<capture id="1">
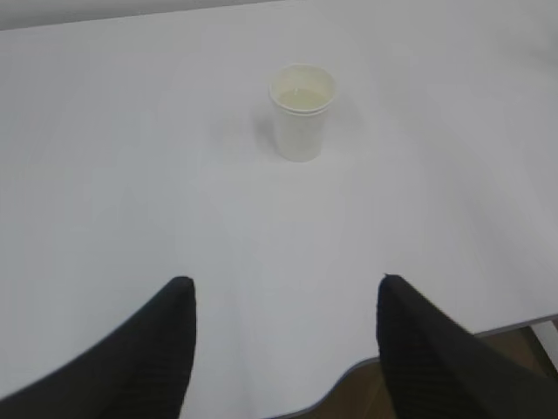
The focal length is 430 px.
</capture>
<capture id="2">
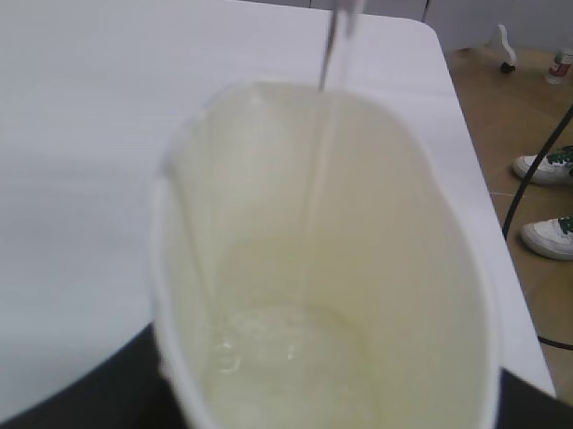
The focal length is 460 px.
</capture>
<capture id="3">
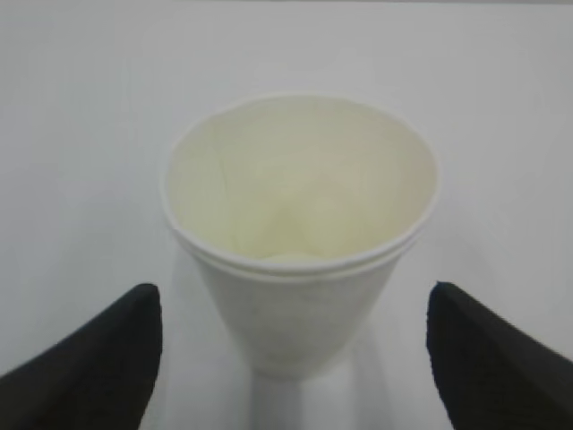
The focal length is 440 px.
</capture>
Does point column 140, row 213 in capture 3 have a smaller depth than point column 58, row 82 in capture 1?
Yes
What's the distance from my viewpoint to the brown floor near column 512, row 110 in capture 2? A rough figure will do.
Around 1.59 m
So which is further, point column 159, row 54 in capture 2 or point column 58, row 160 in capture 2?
Point column 159, row 54 in capture 2
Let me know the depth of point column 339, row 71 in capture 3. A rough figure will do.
Around 0.30 m
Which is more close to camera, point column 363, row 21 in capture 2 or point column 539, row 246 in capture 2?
Point column 363, row 21 in capture 2
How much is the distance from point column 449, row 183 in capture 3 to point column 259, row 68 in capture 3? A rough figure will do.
Around 0.15 m
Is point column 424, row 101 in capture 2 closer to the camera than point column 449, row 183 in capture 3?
No
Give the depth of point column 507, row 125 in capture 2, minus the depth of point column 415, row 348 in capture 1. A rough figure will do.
1.44 m
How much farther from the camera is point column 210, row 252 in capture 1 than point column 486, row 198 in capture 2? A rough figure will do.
0.12 m
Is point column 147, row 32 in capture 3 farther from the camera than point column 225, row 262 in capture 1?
No
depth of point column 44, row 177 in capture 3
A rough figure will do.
Around 0.23 m
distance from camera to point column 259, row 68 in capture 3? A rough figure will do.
Around 0.31 m
